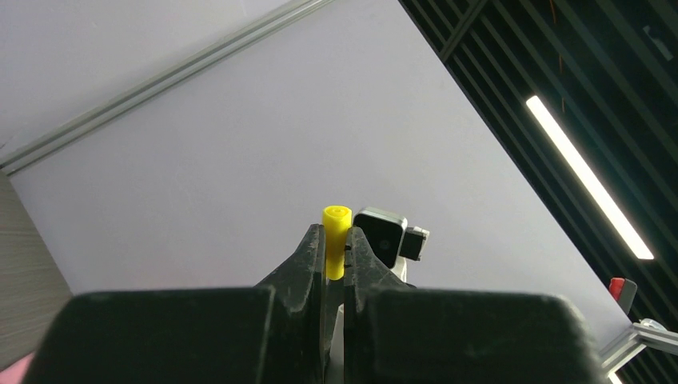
Distance of pixel 229,260 from the lens?
=> 71.2 cm.
If you stretched a string from pixel 229,260 straight to pixel 145,150, how long would it be?
=> 29.7 cm.
Pixel 145,150 — depth?
=> 72.9 cm.
